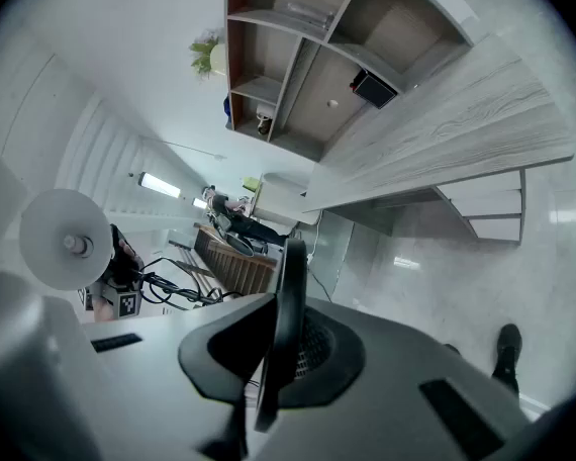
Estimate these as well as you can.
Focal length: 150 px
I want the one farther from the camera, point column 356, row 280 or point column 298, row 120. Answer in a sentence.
From the camera's viewpoint, the farther of point column 356, row 280 and point column 298, row 120 is point column 356, row 280.
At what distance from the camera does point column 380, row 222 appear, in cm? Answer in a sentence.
Looking through the camera, point column 380, row 222 is about 98.8 centimetres away.
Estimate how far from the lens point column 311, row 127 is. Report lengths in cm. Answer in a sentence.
The camera is separated from point column 311, row 127 by 76.3 centimetres.
